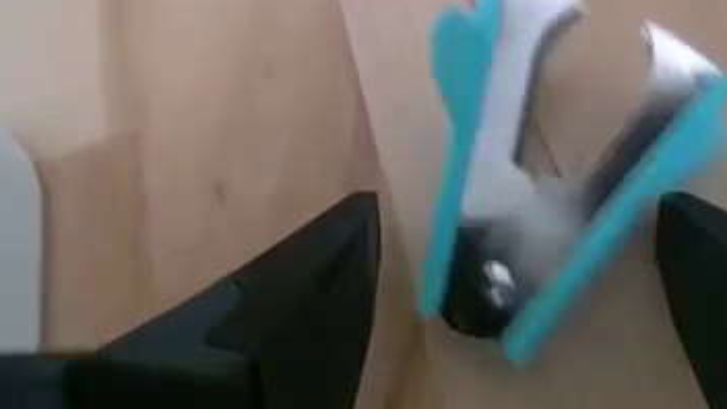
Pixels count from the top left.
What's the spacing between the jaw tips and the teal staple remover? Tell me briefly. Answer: About 1.1 centimeters straight-line.
